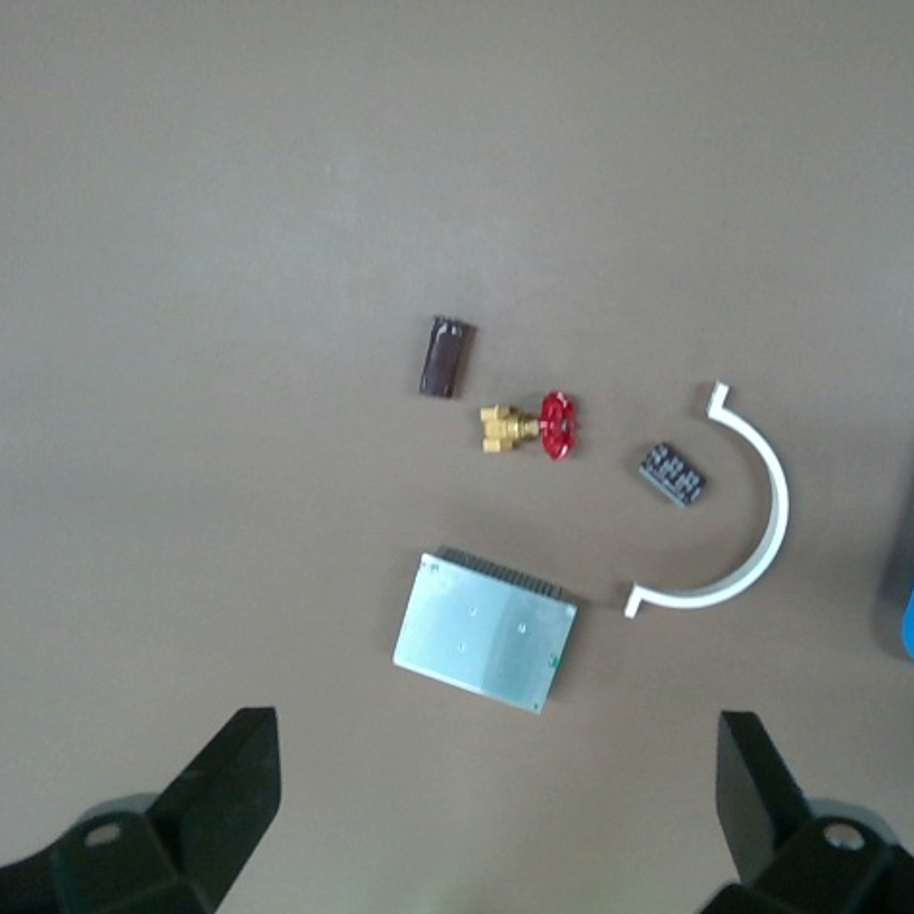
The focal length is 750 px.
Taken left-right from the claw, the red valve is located 0.020 meters right.
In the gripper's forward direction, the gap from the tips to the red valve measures 0.407 meters.
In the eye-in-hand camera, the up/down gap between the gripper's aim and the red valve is 0.066 meters up.
